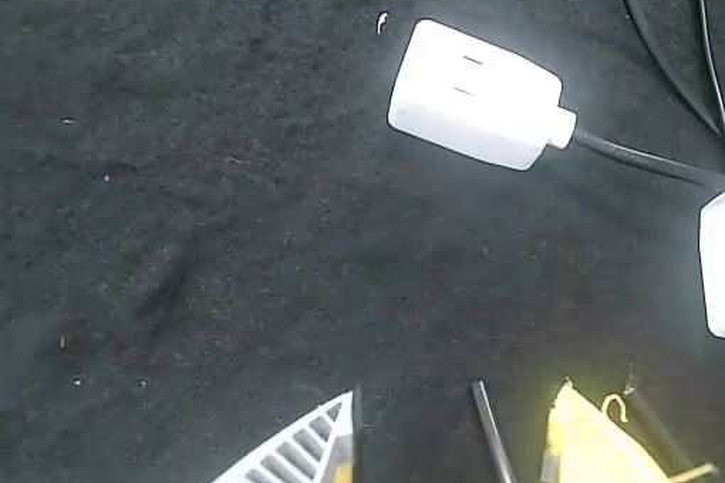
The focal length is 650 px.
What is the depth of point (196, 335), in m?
0.177
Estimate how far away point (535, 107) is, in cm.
19.9
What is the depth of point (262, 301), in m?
0.184
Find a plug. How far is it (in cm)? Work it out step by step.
Pixel: (466, 95)
Edge pixels: (400, 69), (571, 134)
Size in pixels = √((571 − 400)² + (134 − 69)²) = 183 px
Real size ≈ 5.6 cm
Distance = focal length × real size ÷ size in pixels = 650 × 5.6 ÷ 183 = 19.9 cm
